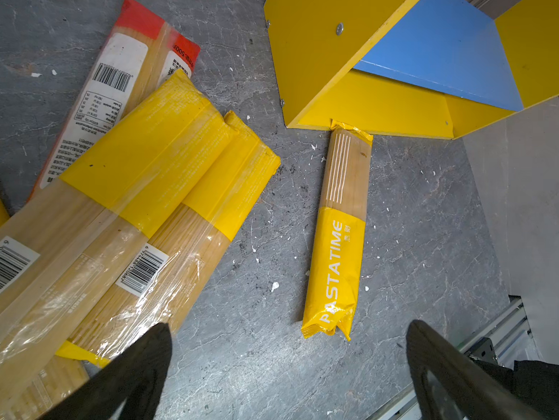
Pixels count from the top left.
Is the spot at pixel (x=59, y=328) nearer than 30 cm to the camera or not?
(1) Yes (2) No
(1)
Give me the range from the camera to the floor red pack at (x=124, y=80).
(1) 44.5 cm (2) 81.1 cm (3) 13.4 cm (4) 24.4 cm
(4)
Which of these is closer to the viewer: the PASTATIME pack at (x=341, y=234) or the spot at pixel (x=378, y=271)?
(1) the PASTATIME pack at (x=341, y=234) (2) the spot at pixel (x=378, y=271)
(1)
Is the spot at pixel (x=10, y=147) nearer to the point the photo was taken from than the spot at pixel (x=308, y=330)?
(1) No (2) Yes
(2)
